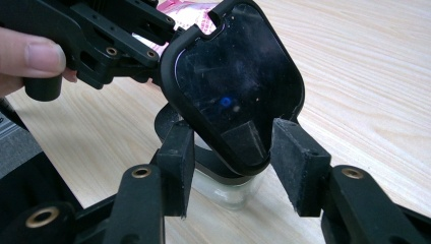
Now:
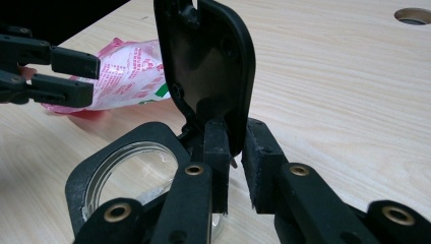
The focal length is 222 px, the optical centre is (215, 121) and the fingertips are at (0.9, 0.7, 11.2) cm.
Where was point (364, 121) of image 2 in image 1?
[429, 117]
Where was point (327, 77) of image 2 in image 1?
[392, 70]
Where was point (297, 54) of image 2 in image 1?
[361, 42]
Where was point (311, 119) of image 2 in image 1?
[375, 107]
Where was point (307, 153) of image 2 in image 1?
[371, 137]
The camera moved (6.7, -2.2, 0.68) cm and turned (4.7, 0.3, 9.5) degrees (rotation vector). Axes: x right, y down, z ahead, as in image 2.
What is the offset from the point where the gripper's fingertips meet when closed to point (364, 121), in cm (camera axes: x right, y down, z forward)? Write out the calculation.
Same point in image 1: (429, 117)
Lens distortion: small
With the camera's turn undone = (429, 117) rotated by (-4.7, -0.3, -9.5) degrees = (424, 100)
Disparity in x = 424 − 364 = 60 px
Pixels from centre = 424 − 215 = 209 px
Depth = (focal length × move right − pixels from centre × move ahead) ÷ disparity = (222 × 6.7 − 209 × 0.68) ÷ 60 = (1487.4 − 142.12) ÷ 60 = 1345.28 ÷ 60 = 22.4 cm
Right of the camera ≈ 15.2 cm
Down from the camera ≈ 0.0 cm
Offset = (right, down, depth) − fingertips = (15.2, 0.0, 22.4) − (0.9, 0.7, 11.2) = (14.3, -0.7, 11.2) cm
Between the fingers? no
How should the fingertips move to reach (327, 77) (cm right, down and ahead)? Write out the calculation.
Same point in image 1: (392, 70)
Lens distortion: small
With the camera's turn undone = (392, 70) rotated by (-4.7, -0.3, -9.5) degrees = (377, 61)
Disparity in x = 377 − 327 = 50 px
Pixels from centre = 377 − 215 = 162 px
Depth = (focal length × move right − pixels from centre × move ahead) ÷ disparity = (222 × 6.7 − 162 × 0.68) ÷ 50 = (1487.4 − 110.16) ÷ 50 = 1377.24 ÷ 50 = 27.5 cm
Right of the camera ≈ 14.0 cm
Down from the camera ≈ -5.5 cm
Offset = (right, down, depth) − fingertips = (14.0, -5.5, 27.5) − (0.9, 0.7, 11.2) = (13.1, -6.2, 16.3) cm
Between the fingers? no
